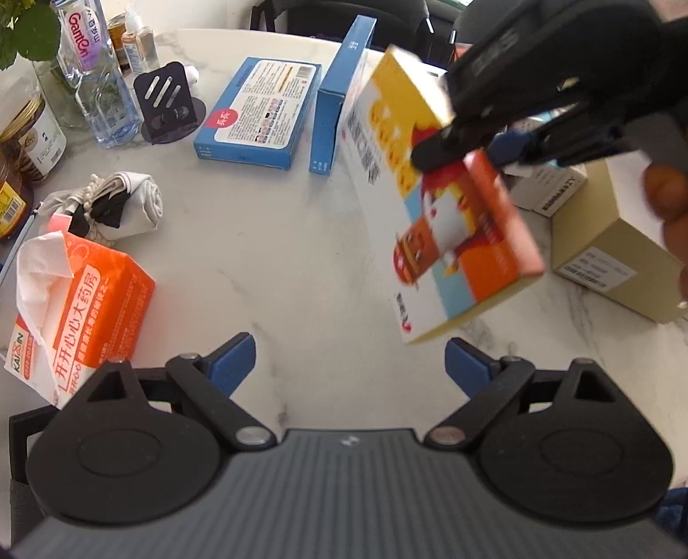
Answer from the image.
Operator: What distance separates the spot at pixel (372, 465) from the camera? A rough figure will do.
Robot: 5 centimeters.
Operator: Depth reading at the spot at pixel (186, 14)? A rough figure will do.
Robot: 46 centimeters.
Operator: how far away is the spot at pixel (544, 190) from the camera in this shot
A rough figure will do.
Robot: 30 centimeters.
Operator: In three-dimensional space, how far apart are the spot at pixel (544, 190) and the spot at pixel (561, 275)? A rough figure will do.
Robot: 9 centimeters.
